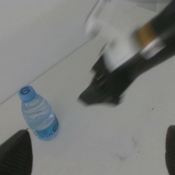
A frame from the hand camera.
(1) what is distance of the bottle @ (39, 114) to the camera
Round it.
Solution: Roughly 47 centimetres
(2) I'm curious how wide the bottle @ (39, 114) is. Round it.
Solution: Roughly 6 centimetres
